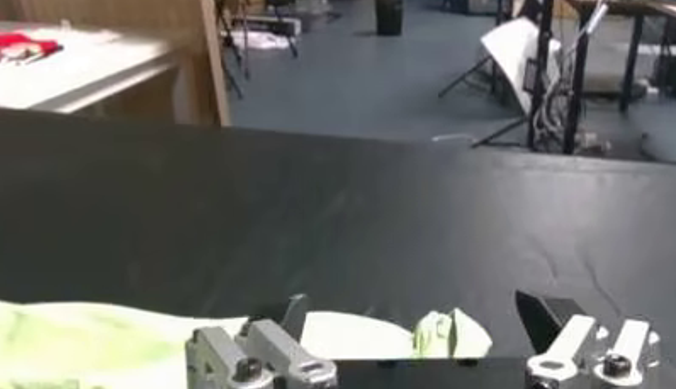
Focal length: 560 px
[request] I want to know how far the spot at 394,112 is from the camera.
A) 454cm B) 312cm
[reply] B)
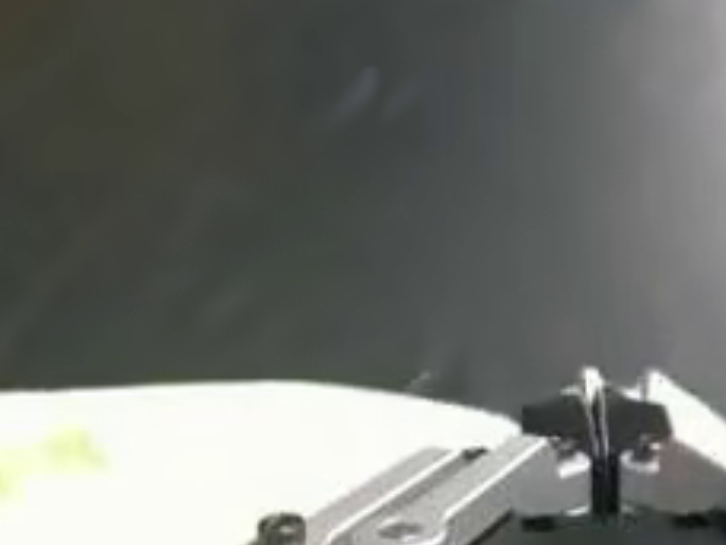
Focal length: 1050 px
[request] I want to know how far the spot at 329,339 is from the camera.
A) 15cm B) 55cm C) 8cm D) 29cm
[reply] D)
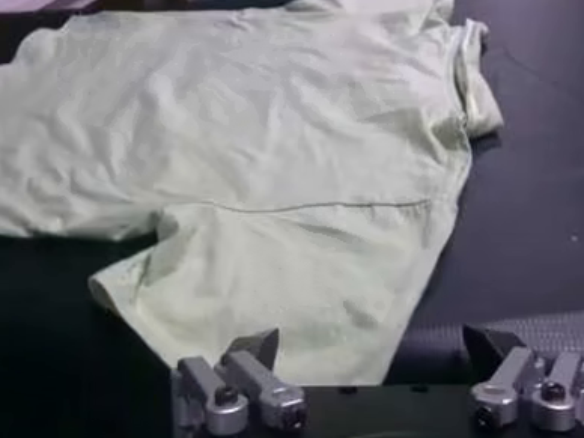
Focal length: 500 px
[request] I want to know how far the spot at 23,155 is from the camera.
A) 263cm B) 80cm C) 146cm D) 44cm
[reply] D)
